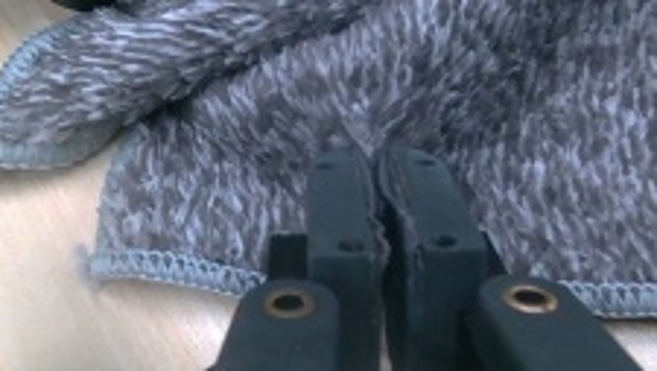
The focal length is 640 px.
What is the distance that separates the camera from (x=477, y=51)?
10.5cm

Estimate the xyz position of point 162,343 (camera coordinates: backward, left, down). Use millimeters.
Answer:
(-95, 25, 24)

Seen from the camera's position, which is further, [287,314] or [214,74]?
[214,74]

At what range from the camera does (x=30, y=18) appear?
0.149 m

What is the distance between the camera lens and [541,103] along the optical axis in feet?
0.346

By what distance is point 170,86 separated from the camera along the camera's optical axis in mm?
106

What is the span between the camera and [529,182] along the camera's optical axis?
9.9 cm

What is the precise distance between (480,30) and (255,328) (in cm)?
6.6

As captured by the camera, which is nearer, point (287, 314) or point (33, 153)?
point (287, 314)

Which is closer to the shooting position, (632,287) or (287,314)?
(287,314)

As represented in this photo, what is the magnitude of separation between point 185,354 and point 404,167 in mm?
42

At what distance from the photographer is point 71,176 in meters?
0.111

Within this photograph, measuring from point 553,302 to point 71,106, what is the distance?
0.263ft

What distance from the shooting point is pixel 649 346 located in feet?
0.287

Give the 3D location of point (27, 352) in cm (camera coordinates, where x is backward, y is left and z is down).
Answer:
(-11.0, 5.3, 2.9)

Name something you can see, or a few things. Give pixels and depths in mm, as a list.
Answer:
- towel [643,18]: 111 mm

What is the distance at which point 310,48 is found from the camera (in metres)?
0.108

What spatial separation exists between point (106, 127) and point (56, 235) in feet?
0.084
